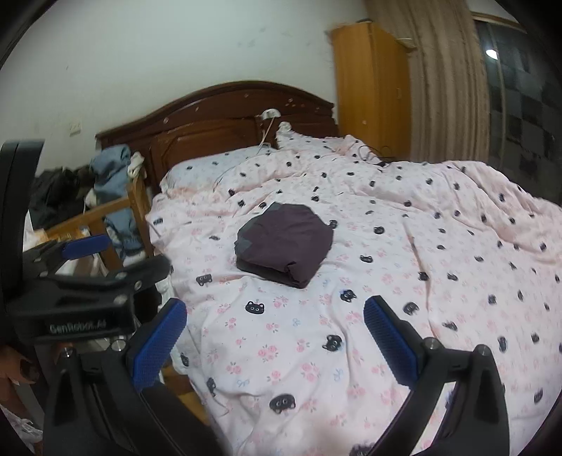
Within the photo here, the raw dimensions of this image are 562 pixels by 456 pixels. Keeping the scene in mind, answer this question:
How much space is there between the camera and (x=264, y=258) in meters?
0.41

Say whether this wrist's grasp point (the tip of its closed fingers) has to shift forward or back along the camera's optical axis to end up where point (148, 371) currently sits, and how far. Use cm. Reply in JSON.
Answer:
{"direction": "back", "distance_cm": 6.2}

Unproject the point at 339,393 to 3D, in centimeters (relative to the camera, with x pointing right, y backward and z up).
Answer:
(8.2, -21.4, -19.9)

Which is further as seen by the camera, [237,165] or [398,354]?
[237,165]

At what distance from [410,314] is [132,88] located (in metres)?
1.55

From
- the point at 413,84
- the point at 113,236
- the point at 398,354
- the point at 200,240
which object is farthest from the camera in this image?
the point at 413,84

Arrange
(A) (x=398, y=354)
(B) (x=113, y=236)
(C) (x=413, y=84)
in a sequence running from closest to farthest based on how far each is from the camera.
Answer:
(A) (x=398, y=354)
(B) (x=113, y=236)
(C) (x=413, y=84)

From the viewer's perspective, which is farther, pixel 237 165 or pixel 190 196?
pixel 237 165

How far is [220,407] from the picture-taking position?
0.23 m

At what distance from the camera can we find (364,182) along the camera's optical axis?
0.81 metres

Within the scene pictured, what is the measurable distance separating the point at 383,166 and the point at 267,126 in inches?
30.31

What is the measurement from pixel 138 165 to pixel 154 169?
15.7 centimetres

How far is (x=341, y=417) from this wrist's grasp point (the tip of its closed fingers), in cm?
20.7

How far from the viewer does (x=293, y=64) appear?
4.063 feet

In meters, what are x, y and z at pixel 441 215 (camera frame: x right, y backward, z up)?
(0.598, -0.610, 0.076)

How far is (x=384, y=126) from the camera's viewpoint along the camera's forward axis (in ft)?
4.58

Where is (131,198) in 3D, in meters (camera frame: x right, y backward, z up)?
(-0.442, -0.554, 0.118)

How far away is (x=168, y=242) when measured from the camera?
520mm

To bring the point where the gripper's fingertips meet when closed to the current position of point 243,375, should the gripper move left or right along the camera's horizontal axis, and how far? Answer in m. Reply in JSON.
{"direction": "left", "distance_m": 0.044}

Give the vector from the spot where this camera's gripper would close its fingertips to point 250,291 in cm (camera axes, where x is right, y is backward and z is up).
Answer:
(-4.7, -26.0, -6.3)

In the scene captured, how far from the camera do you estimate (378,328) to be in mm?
99

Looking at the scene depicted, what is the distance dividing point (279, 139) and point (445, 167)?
39.53 inches

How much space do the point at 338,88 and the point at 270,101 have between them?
69.9 cm

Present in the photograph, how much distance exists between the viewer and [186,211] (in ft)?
2.05

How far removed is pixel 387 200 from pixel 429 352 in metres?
0.80

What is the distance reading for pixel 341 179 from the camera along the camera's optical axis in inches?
34.31

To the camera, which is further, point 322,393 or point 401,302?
point 401,302
